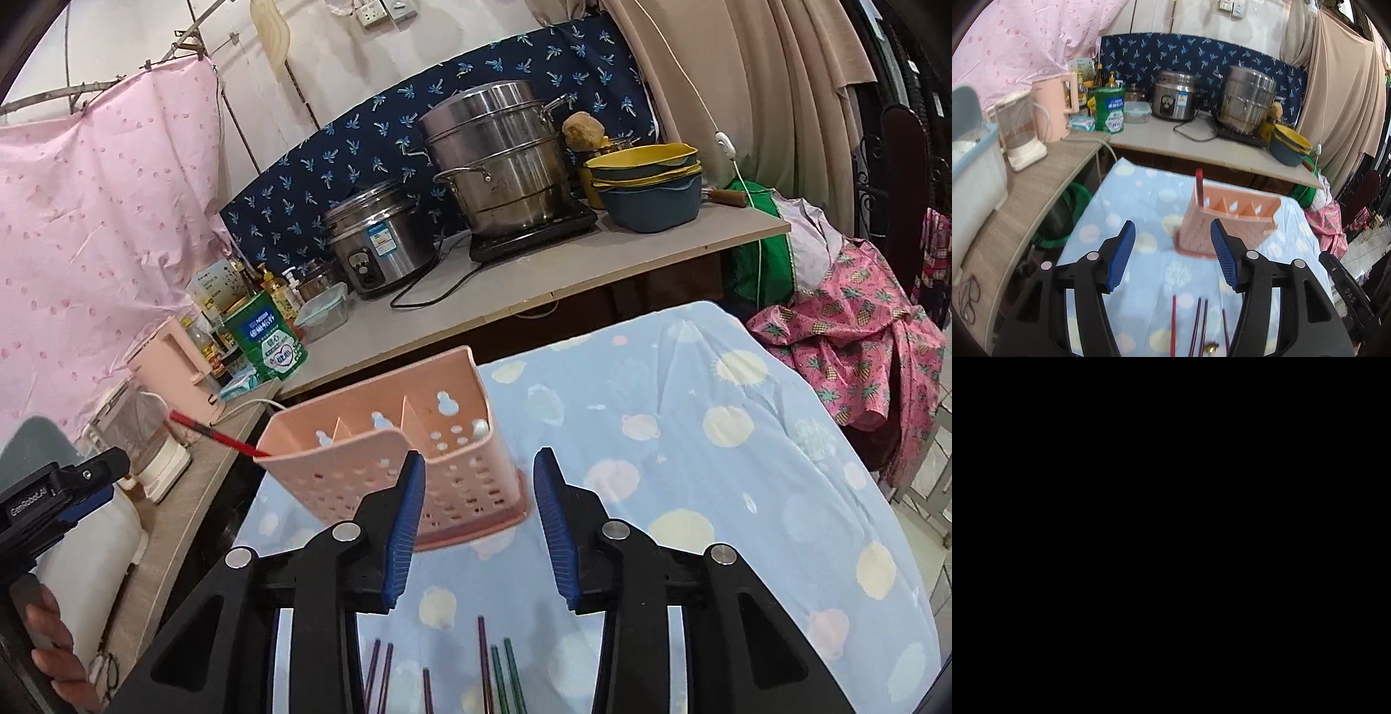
The camera is separated from pixel x=1179, y=164 by 72.0cm.
The camera is separated from the green tin near x=1109, y=108 by 57.9cm.
The camera is separated from the pink kettle near x=1055, y=103 by 43.6cm.
